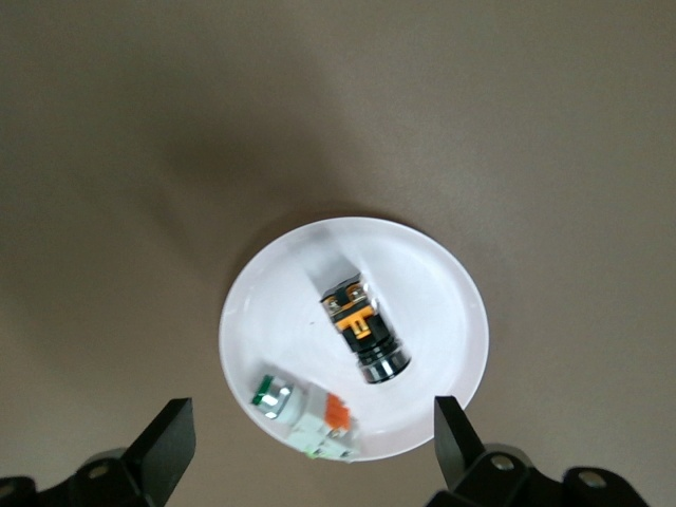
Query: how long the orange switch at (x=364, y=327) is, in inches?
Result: It measures roughly 2.7 in.
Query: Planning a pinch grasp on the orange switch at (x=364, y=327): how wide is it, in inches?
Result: I'd estimate 1.1 in.
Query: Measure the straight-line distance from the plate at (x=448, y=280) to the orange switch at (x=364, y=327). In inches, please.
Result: About 2.7 in, straight-line.
